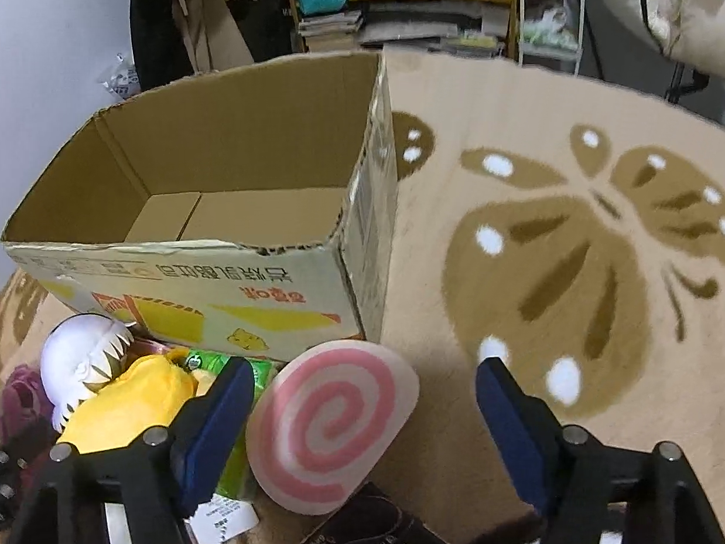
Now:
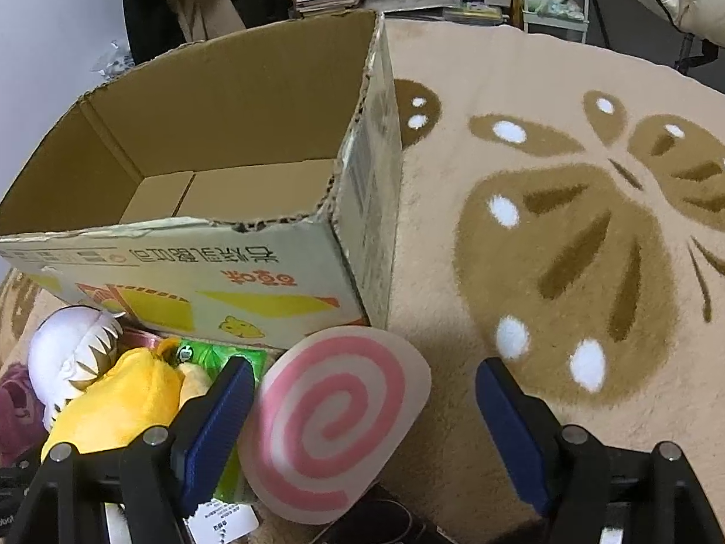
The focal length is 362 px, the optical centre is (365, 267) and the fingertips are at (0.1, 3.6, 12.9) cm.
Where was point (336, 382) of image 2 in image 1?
[335, 388]
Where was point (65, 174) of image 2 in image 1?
[78, 187]
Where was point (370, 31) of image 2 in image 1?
[373, 75]
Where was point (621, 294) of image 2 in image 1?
[596, 316]
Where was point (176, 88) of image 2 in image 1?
[189, 113]
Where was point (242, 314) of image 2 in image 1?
[251, 327]
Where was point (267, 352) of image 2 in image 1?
[271, 363]
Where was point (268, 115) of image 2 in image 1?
[275, 145]
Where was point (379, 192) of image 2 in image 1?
[377, 221]
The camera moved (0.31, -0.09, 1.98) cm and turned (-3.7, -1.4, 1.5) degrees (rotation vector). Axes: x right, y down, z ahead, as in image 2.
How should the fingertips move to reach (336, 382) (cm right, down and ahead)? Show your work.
Match in image 1: (335, 388)
Lens distortion: too large to triangulate
Depth by eye ≈ 12.3 cm
Right of the camera = (x - centre x) · depth / focal length = (336 - 365) · 12.3 / 362 = -1.0 cm
Down from the camera = (y - centre y) · depth / focal length = (382 - 267) · 12.3 / 362 = 3.9 cm
Offset = (right, down, depth) - fingertips = (-1.0, 3.9, 12.3) - (0.1, 3.6, 12.9) = (-1.1, 0.3, -0.6) cm
Is that point where the fingertips would close? yes
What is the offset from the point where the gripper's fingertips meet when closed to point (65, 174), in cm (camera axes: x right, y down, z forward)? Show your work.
Match in image 1: (78, 187)
Lens distortion: too large to triangulate
Depth by eye ≈ 20.1 cm
Right of the camera ≈ -23.2 cm
Down from the camera ≈ -7.2 cm
Offset = (right, down, depth) - fingertips = (-23.2, -7.2, 20.1) - (0.1, 3.6, 12.9) = (-23.3, -10.8, 7.2) cm
Is that point where the fingertips would close? no
